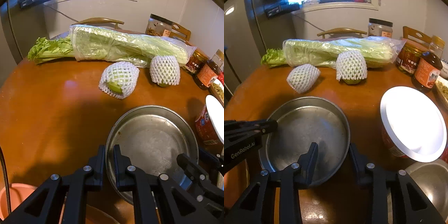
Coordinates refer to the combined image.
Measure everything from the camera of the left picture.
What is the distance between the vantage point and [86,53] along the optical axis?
19.2cm

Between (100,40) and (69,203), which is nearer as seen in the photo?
(69,203)

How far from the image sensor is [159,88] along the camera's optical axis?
202mm

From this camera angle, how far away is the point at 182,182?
0.100 metres

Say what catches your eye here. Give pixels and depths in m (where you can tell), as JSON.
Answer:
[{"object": "red tub", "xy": [205, 127]}, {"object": "round wooden table", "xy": [45, 106], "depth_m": 0.152}]

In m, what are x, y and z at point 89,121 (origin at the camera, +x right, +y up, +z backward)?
(-0.032, -0.014, -0.148)

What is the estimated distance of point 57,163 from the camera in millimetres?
112

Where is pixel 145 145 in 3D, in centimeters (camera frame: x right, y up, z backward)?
(4.6, -4.4, -13.3)

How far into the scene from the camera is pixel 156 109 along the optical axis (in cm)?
14.4

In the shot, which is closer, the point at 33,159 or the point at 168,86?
the point at 33,159

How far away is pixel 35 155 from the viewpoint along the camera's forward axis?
0.111 m

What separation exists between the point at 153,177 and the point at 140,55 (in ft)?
0.709

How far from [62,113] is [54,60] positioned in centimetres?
17.1

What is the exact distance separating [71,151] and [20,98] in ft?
0.521

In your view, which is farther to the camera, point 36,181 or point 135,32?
point 135,32

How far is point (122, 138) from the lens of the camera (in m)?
0.132

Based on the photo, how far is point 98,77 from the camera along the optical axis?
0.196 metres

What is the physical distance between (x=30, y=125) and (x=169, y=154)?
0.218 metres
